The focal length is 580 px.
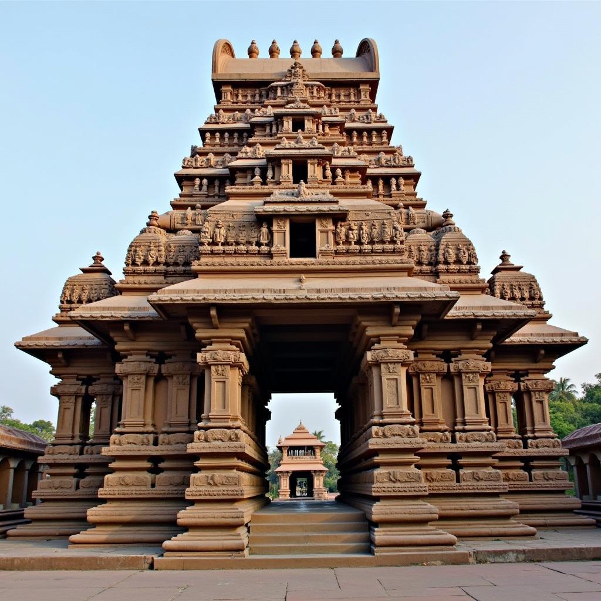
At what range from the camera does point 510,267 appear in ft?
48.1

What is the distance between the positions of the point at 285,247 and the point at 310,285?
1.19 meters

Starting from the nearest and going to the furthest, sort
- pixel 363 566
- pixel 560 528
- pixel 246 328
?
pixel 363 566, pixel 246 328, pixel 560 528

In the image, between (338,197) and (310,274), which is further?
(338,197)

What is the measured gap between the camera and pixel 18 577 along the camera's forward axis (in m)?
8.05

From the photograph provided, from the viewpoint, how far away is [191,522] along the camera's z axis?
9.12m

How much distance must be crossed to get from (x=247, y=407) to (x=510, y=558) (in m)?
5.73

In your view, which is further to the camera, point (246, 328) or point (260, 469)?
point (260, 469)

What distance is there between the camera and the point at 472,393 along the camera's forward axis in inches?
456

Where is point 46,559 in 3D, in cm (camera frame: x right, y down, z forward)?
(-385, 392, 876)

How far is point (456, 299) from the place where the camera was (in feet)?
32.0

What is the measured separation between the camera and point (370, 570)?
837 cm

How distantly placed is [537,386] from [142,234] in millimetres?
9867

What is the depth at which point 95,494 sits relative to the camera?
1262 cm

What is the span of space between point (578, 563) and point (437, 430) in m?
3.49

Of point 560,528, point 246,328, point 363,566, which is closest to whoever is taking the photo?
point 363,566

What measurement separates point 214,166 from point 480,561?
1233 cm

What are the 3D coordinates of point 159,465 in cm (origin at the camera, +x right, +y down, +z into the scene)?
(-267, 313, 1097)

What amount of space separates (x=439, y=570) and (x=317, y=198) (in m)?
6.88

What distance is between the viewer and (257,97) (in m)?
20.6

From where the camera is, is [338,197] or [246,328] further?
[338,197]

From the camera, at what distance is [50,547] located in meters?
10.6

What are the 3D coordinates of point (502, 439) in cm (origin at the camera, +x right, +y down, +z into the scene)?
(455, 313, 1298)
